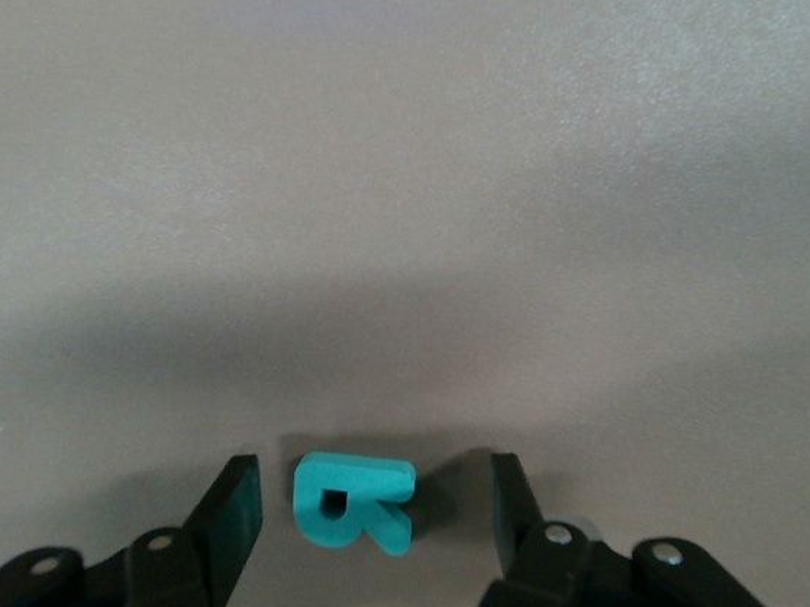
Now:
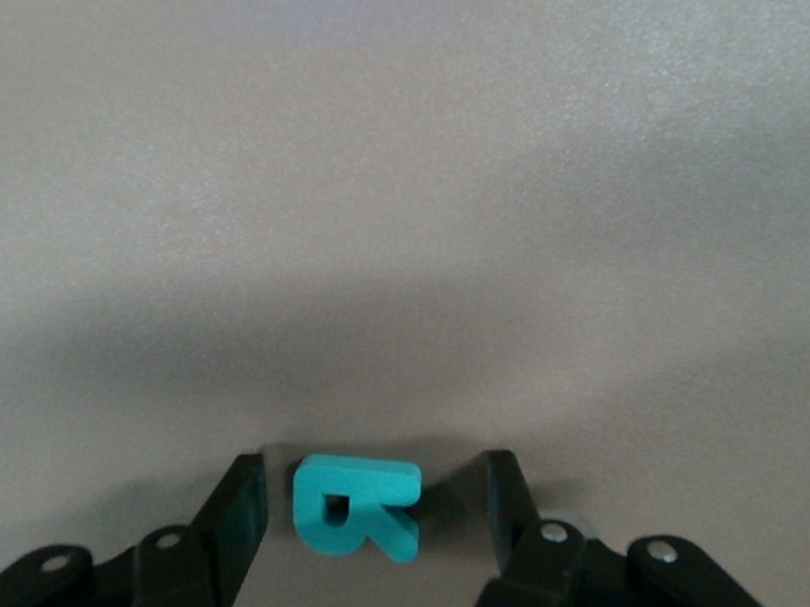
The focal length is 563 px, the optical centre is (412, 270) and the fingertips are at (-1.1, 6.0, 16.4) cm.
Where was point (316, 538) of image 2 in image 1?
[315, 530]
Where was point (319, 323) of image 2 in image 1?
[322, 327]
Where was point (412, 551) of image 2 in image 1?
[405, 544]
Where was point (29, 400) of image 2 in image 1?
[44, 394]
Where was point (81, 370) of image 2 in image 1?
[94, 366]
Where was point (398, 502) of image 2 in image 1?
[392, 499]
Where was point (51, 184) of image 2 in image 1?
[70, 191]
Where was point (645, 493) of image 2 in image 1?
[625, 493]
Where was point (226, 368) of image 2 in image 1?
[233, 368]
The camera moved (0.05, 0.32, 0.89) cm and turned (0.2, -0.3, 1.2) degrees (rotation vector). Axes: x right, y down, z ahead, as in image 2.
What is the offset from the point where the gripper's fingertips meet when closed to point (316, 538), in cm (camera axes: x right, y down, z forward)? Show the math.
In image 1: (315, 530)
Lens distortion: small
Without the rotation = (315, 530) rotated by (-0.2, 0.3, -1.2) degrees = (323, 534)
Parallax in x = 323 − 316 = 7 px, too small to triangulate
Estimated depth ≈ 14.9 cm
Right of the camera = (x − centre x) × depth / focal length = (316 − 412) × 14.9 / 563 = -2.5 cm
Down from the camera = (y − centre y) × depth / focal length = (538 − 270) × 14.9 / 563 = 7.1 cm
Offset = (right, down, depth) − fingertips = (-2.5, 7.1, 14.9) − (-1.1, 6.0, 16.4) = (-1.4, 1.1, -1.5) cm
Would closing now pinch that exact spot? yes
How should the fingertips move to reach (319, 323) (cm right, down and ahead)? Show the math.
In image 1: (322, 327)
Lens distortion: small
Without the rotation = (322, 327) rotated by (-0.2, 0.3, -1.2) degrees = (326, 331)
Parallax in y = 331 − 323 = 8 px, too small to triangulate
Estimated depth ≈ 15.1 cm
Right of the camera = (x − centre x) × depth / focal length = (319 − 412) × 15.1 / 563 = -2.5 cm
Down from the camera = (y − centre y) × depth / focal length = (323 − 270) × 15.1 / 563 = 1.4 cm
Offset = (right, down, depth) − fingertips = (-2.5, 1.4, 15.1) − (-1.1, 6.0, 16.4) = (-1.4, -4.6, -1.3) cm
Would closing now pinch that exact spot? no
